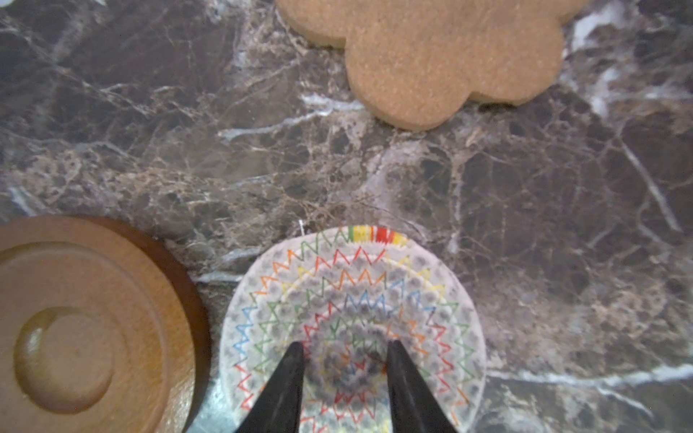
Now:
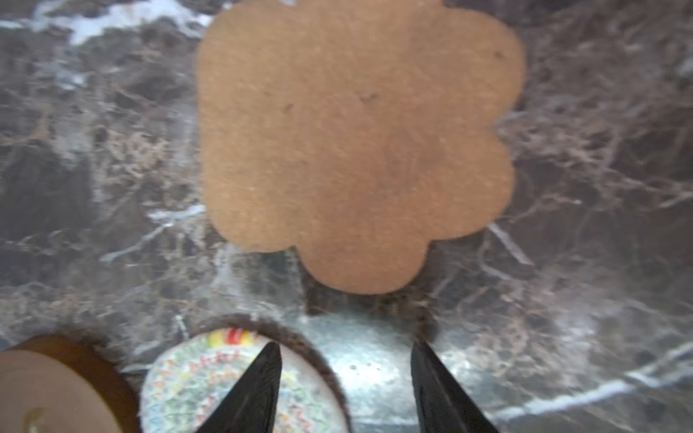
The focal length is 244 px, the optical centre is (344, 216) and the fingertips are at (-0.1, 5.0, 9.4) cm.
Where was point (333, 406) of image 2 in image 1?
[481, 330]
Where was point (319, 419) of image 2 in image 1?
[463, 343]
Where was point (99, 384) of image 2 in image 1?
[173, 277]
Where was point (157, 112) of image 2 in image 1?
out of view
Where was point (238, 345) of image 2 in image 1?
[387, 244]
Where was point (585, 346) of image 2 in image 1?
out of view
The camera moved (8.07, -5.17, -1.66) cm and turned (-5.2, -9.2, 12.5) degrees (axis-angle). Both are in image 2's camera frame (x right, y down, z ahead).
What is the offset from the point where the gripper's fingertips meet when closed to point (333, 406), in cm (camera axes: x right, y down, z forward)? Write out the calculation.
In image 1: (481, 330)
Lens distortion: small
Corrected for the turn = (481, 330) rotated by (5.2, 9.2, -12.5) degrees = (554, 277)
Disparity in x = 554 - 333 = 221 px
Pixels from centre = 554 - 344 = 210 px
Depth = (focal length × move right - pixels from centre × move ahead) / disparity = (244 × 8.07 - 210 × (-1.66)) / 221 = (1969.08 - (-348.6)) / 221 = 2317.68 / 221 = 10.5 cm
Right of the camera ≈ -0.5 cm
Down from the camera ≈ 7.7 cm
From the fingertips = (right, down, depth) - fingertips = (-0.5, 7.7, 10.5) - (-0.1, 5.0, 9.4) = (-0.4, 2.7, 1.1) cm
Between the fingers? no
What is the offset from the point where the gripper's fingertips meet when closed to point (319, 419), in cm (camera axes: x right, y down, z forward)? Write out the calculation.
In image 1: (463, 343)
Lens distortion: small
Corrected for the turn = (463, 343) rotated by (5.2, 9.2, -12.5) degrees = (535, 293)
Disparity in x = 535 - 319 = 216 px
Pixels from centre = 535 - 344 = 191 px
Depth = (focal length × move right - pixels from centre × move ahead) / disparity = (244 × 8.07 - 191 × (-1.66)) / 216 = (1969.08 - (-317.06)) / 216 = 2286.14 / 216 = 10.6 cm
Right of the camera ≈ -1.1 cm
Down from the camera ≈ 8.3 cm
From the fingertips = (right, down, depth) - fingertips = (-1.1, 8.3, 10.6) - (-0.1, 5.0, 9.4) = (-1.0, 3.3, 1.2) cm
Between the fingers? no
